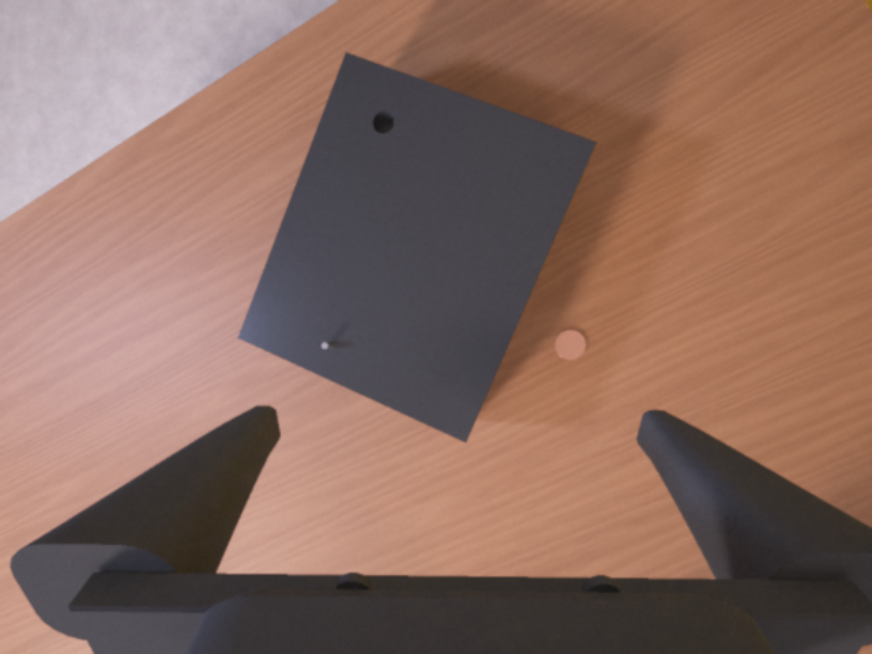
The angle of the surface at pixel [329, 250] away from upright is 90 degrees.
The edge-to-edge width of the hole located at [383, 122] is 1.4 centimeters.
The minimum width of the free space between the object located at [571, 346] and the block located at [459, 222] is 3.2 centimeters.
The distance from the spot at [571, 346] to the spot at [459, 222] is 12.3 centimeters.
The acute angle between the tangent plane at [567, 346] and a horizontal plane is 0 degrees.
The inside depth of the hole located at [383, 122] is 1.0 centimeters.
